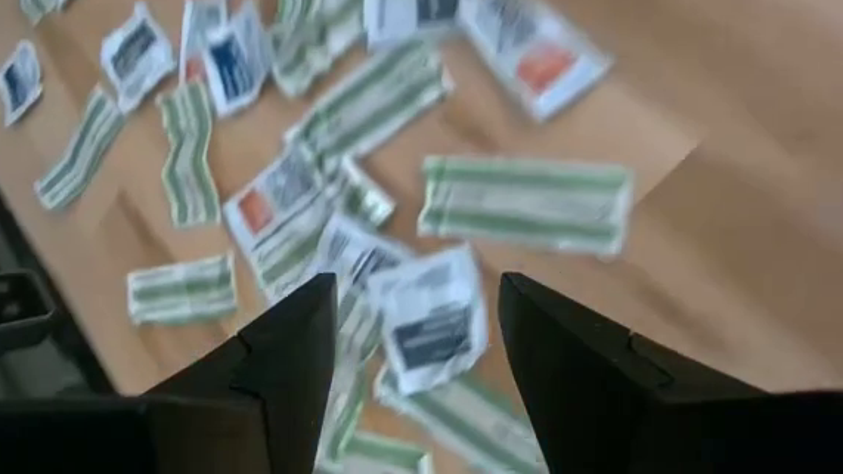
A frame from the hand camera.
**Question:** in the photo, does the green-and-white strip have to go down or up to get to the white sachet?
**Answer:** down

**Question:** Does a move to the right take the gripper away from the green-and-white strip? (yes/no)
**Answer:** No

